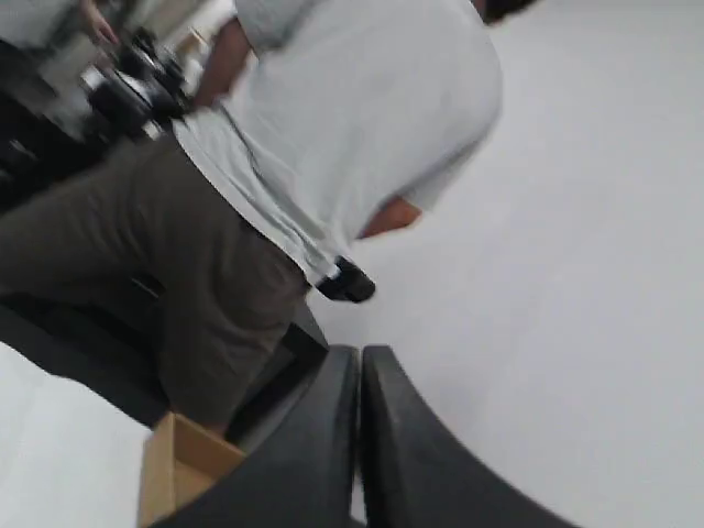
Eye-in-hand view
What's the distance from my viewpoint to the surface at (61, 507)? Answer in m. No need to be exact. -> ~0.39 m
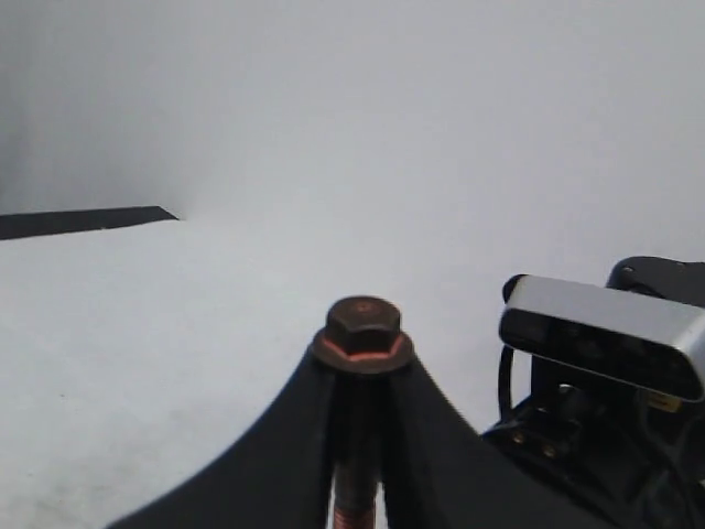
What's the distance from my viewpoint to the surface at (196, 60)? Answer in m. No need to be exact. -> ~0.78 m
